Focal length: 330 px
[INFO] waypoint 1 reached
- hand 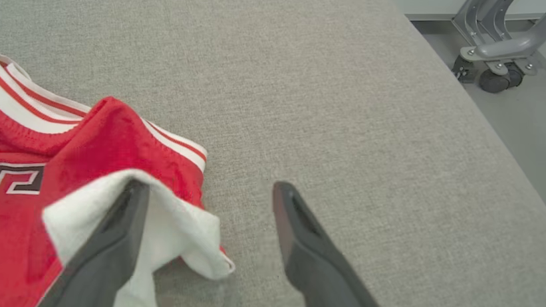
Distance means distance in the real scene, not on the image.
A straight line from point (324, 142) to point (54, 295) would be 20 cm long.
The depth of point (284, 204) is 10 cm.
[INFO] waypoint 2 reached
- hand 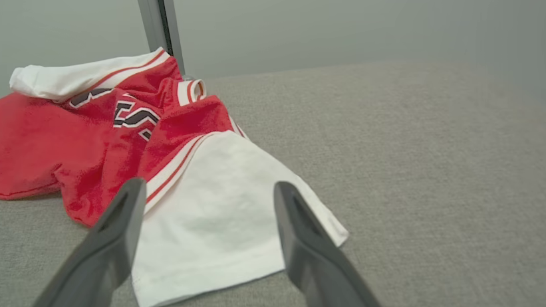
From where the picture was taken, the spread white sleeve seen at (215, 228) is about 19 cm away.
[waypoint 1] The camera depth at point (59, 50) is 23 cm.
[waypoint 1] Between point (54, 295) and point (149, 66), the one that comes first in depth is point (54, 295).
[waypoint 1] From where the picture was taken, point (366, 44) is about 31 cm away.
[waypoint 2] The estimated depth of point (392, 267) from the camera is 20 cm.
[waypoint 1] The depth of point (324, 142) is 24 cm.
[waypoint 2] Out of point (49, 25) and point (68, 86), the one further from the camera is point (49, 25).
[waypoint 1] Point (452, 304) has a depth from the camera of 20 cm.
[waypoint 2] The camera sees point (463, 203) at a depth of 24 cm.
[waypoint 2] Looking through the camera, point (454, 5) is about 67 cm away.
